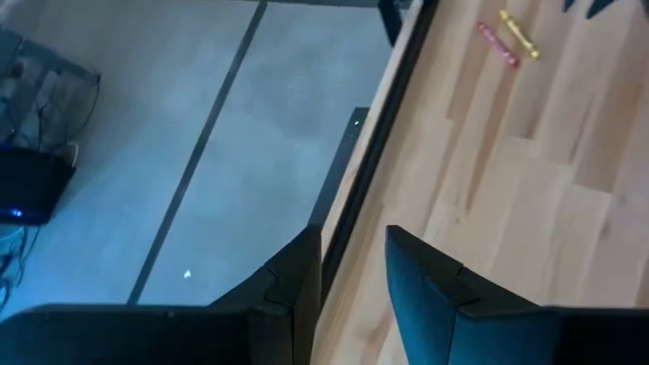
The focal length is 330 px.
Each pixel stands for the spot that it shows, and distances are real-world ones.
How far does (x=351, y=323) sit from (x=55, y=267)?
96.36 inches

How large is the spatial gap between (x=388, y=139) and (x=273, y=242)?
3.676 feet

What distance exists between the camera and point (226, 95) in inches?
73.75

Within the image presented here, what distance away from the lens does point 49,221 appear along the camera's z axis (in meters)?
2.25

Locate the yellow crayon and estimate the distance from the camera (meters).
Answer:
(519, 32), 0.454 meters

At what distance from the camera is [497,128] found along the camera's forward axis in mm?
437

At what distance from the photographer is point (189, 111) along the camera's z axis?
197.1cm

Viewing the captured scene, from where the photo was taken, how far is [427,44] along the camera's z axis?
507 millimetres

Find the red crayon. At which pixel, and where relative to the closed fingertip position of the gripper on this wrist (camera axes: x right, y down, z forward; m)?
(496, 45), offset (0.231, -0.218, 0.353)

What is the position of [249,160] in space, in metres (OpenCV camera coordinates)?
(-0.391, -0.125, 1.680)

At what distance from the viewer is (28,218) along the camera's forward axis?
2.15 metres

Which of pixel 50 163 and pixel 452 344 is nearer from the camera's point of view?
pixel 452 344

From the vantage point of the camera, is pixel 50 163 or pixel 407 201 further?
pixel 50 163

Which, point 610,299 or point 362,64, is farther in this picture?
point 362,64

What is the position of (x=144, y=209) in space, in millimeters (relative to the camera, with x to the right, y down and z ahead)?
(-1062, 141, 1905)

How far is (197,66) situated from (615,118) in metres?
2.13

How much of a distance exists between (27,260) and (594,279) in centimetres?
302.3

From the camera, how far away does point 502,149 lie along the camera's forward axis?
1.401 feet

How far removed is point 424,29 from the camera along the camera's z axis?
51.0cm
